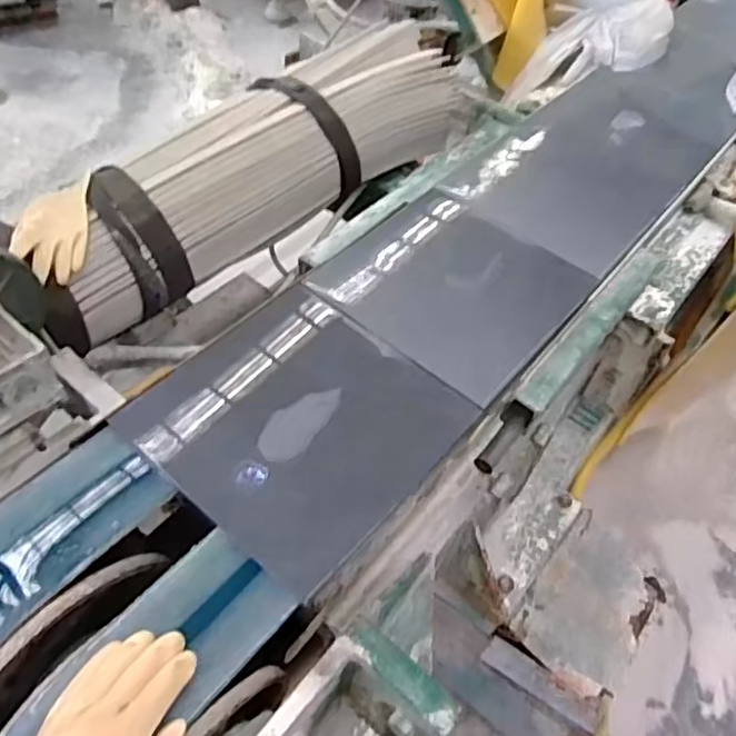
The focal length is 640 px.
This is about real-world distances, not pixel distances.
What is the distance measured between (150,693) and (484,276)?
655mm

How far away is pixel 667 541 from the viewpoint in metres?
1.496

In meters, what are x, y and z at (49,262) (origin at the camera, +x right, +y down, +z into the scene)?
(-0.470, -0.155, 0.949)

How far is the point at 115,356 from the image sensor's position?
81.7 cm

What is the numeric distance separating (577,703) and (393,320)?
64.4cm

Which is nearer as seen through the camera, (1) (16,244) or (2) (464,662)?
(1) (16,244)

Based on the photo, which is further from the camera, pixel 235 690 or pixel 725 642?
pixel 725 642

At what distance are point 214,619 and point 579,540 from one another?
0.695 metres

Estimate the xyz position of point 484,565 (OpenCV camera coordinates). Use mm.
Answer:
(164, 279, 909)

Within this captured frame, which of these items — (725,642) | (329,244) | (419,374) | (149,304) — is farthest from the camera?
(725,642)

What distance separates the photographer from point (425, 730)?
59.9cm

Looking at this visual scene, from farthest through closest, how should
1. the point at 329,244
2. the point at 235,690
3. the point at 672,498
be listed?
the point at 672,498 > the point at 329,244 > the point at 235,690

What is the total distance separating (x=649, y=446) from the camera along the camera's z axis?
1.649 m

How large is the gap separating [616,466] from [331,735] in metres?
0.901

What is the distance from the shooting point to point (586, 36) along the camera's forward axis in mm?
1326

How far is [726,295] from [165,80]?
2.178 m

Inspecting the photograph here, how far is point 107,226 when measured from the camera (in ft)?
3.245

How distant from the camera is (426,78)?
4.004ft

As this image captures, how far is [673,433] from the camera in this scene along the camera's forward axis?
1.707 metres

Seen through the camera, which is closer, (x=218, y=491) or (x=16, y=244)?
(x=218, y=491)

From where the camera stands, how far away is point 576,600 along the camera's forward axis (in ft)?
3.373

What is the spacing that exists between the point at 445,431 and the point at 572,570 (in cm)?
44.5

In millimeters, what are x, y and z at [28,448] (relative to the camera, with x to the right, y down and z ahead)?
(-384, 91, 727)
